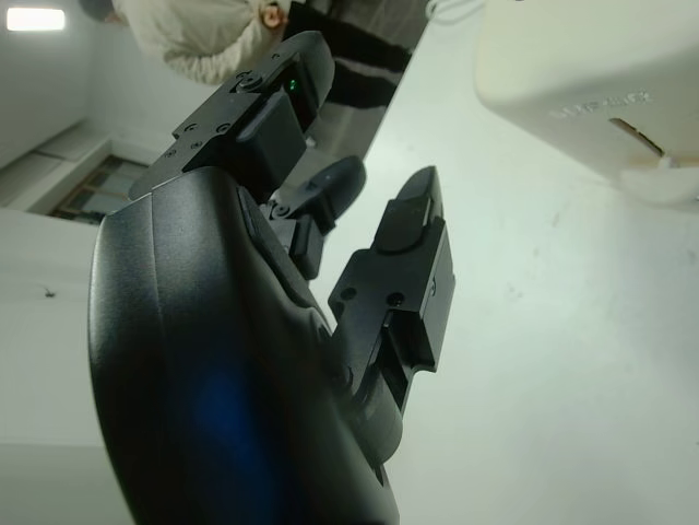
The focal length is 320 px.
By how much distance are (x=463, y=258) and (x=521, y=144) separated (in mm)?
118

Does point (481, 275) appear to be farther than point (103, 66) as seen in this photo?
No

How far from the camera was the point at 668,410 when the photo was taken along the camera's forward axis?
0.616 ft

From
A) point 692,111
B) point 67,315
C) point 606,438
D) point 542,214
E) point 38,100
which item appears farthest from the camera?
point 38,100

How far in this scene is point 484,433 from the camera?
27.5cm

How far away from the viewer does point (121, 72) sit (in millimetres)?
3182

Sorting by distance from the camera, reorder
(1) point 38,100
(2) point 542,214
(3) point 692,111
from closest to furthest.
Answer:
(3) point 692,111, (2) point 542,214, (1) point 38,100

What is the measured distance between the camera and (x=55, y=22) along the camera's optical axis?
239.0 centimetres

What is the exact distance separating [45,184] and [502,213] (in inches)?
140.91

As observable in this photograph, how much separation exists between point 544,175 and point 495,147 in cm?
6.4

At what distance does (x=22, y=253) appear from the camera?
204.7 cm

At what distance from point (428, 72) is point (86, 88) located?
4.09m

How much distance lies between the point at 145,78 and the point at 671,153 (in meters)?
4.11

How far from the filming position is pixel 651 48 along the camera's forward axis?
103 millimetres

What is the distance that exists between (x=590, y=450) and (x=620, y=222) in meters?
0.16

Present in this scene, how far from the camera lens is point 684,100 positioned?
0.11m

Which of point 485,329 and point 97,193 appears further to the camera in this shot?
point 97,193

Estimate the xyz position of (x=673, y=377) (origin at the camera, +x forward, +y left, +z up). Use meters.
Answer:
(0.190, -0.201, -0.075)

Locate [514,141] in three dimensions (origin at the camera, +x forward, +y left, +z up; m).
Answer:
(0.309, -0.166, 0.107)

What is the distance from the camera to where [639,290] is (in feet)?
0.70

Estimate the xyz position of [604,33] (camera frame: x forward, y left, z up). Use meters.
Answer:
(0.115, -0.096, 0.080)

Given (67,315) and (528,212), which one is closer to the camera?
(528,212)

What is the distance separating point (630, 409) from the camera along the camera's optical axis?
0.20m
